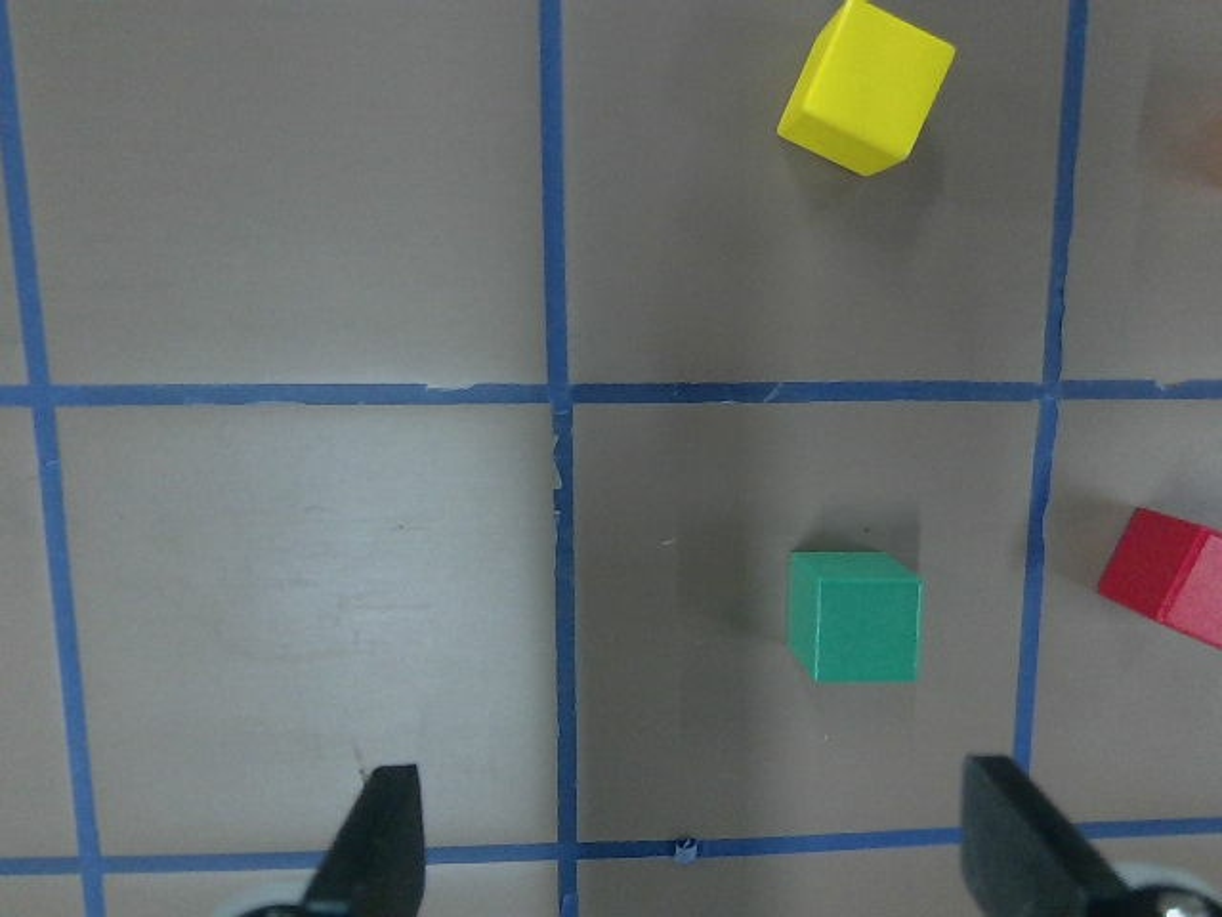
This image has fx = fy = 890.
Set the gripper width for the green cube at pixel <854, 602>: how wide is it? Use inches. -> about 2.4 inches
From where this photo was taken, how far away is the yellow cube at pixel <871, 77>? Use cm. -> about 36.2 centimetres
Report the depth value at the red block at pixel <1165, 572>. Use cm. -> about 41.5 centimetres
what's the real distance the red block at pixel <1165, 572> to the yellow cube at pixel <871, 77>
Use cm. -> about 26.5 centimetres
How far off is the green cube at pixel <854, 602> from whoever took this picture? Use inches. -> about 15.6 inches
